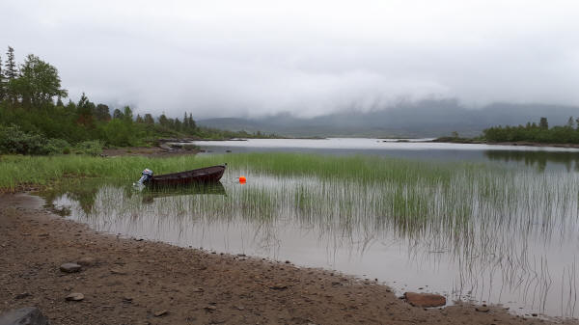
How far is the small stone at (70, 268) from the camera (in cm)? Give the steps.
Endpoints: (59, 268), (81, 268)
Real size ≈ 39.5 cm
Size in pixels = 81 - 59 = 22 px
Focal length ≈ 350 px
Distance from the camera = focal length · real size / size in pixels = 350 · 39.5 / 22 = 628.4 cm
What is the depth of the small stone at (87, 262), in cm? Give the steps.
Endpoints: (77, 261), (97, 261)
Real size ≈ 38.7 cm
Size in pixels = 97 - 77 = 20 px
Distance from the camera = focal length · real size / size in pixels = 350 · 38.7 / 20 = 677.3 cm
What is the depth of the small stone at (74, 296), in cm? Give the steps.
Endpoints: (65, 297), (84, 297)
Real size ≈ 28.0 cm
Size in pixels = 84 - 65 = 19 px
Distance from the camera = focal length · real size / size in pixels = 350 · 28.0 / 19 = 515.8 cm
